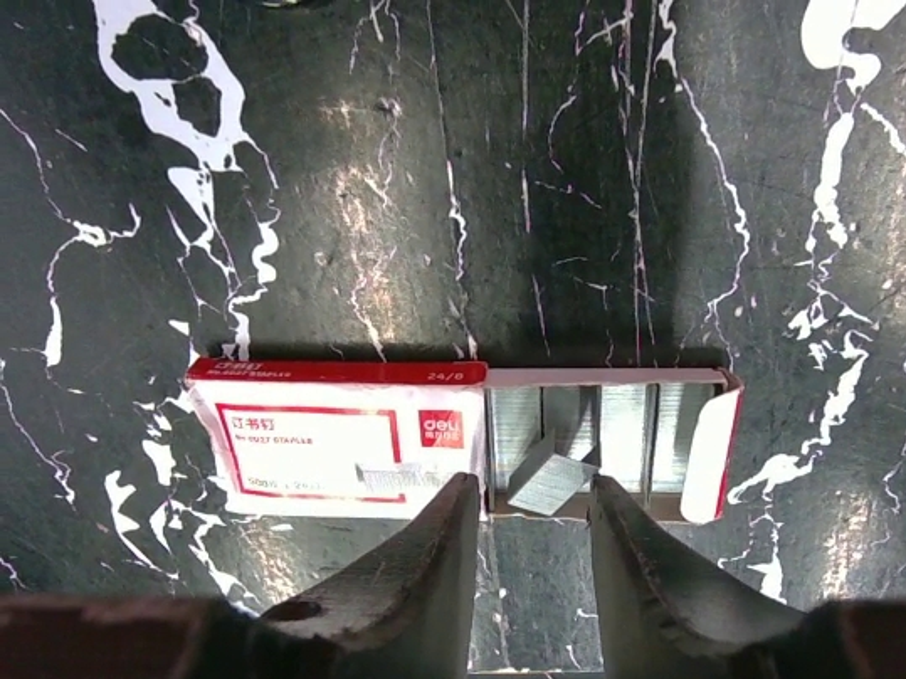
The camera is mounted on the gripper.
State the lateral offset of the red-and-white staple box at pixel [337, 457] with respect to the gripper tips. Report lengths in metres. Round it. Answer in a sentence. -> I'd say 0.05 m left.
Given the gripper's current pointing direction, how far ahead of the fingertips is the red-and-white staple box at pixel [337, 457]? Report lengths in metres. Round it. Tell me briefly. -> About 0.01 m along the axis.
